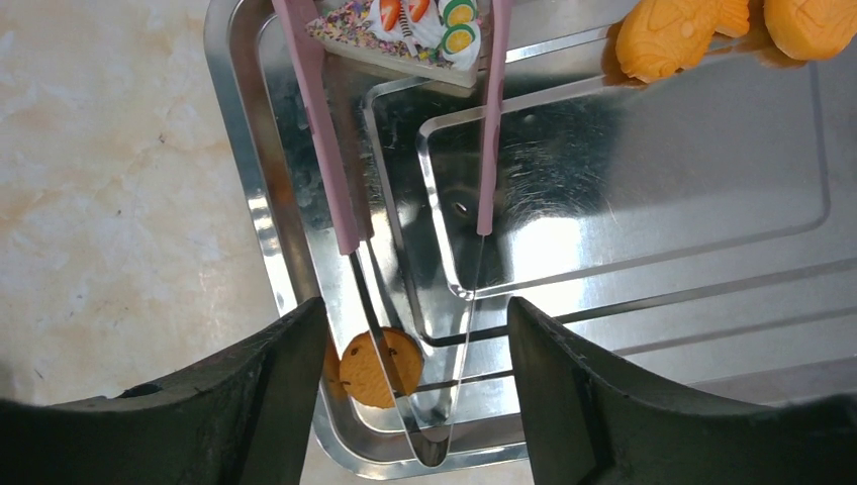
jaw tips to the round orange cookie at (x=361, y=373) forward along the gripper's pointing direction ... 14 mm
the orange pastry at (x=811, y=24) left or right of hand ... Right
TCP lateral offset to the sprinkled cake slice at (x=373, y=30) ... Left: 18 mm
side shift to align with the metal tray at (x=673, y=237) ... Right: 120 mm
